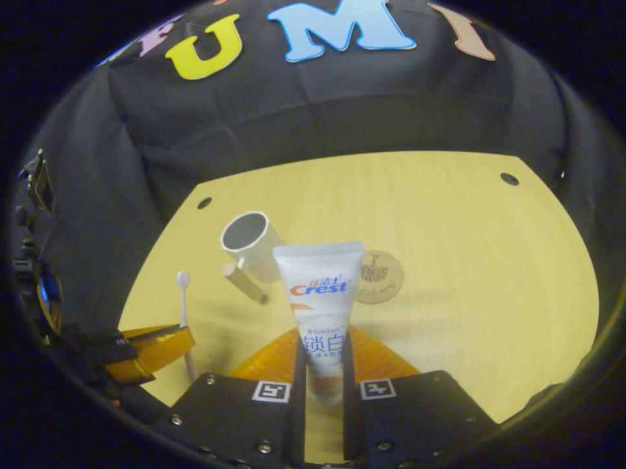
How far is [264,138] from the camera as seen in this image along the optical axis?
0.61 meters

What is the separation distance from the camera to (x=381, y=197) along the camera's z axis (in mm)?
419

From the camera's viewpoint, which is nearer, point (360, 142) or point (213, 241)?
point (213, 241)

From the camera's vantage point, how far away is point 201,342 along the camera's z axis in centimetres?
26.9

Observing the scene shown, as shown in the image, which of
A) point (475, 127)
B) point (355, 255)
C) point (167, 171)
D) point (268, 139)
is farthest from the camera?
point (167, 171)

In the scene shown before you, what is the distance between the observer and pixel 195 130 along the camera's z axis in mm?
593

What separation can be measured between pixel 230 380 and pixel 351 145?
0.65 meters

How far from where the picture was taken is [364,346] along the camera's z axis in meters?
0.11

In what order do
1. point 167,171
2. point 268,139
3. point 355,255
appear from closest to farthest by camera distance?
point 355,255, point 268,139, point 167,171

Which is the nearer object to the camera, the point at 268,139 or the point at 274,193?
the point at 274,193

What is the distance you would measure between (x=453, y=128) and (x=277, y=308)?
66.7 centimetres

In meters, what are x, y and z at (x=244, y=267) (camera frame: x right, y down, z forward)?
(-0.089, 0.048, 0.258)

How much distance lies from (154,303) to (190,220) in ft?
1.00

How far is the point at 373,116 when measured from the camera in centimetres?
47.7

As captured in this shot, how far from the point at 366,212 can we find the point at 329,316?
324 mm

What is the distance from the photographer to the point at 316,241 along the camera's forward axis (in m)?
0.38

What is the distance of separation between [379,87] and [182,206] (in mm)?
764

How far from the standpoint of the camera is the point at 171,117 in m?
0.54

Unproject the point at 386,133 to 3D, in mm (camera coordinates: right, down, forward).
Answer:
(205, -329, 509)

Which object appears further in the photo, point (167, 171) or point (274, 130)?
point (167, 171)

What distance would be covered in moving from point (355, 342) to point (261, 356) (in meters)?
0.06

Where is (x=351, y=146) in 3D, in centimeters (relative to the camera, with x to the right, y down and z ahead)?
(11.1, -30.2, 57.1)

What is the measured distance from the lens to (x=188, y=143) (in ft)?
2.07
